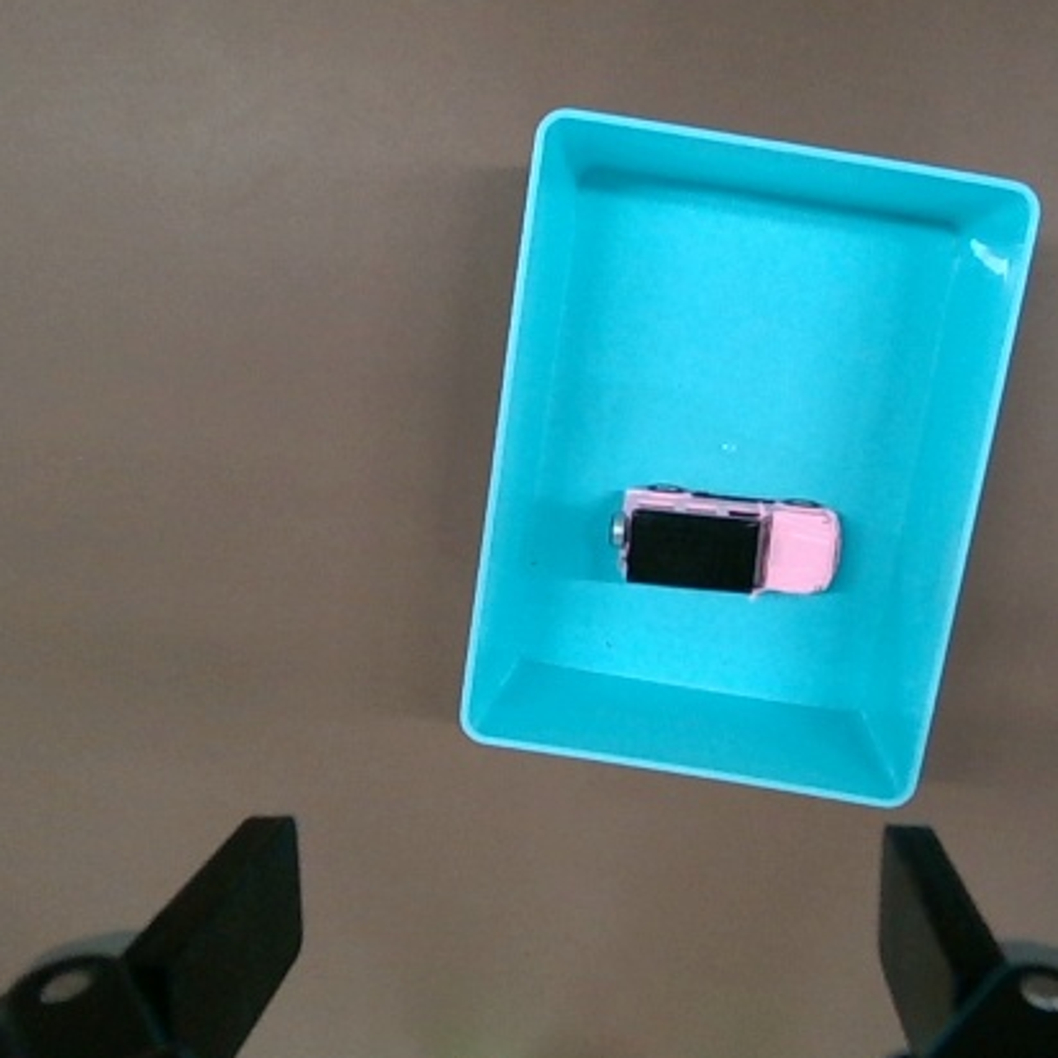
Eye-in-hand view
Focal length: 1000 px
> Can I get the width of the bin seen at <509, 453>? Tell me briefly.
About 0.240 m, judging by the image.
> Work out how far the jeep seen at <728, 548> is from the camera's viewpoint. Tell me briefly.
About 0.543 m.
> In three-dimensional space, how far apart are the jeep seen at <728, 548> and the bin seen at <509, 453>? Answer in a sentence.
The distance is about 0.129 m.
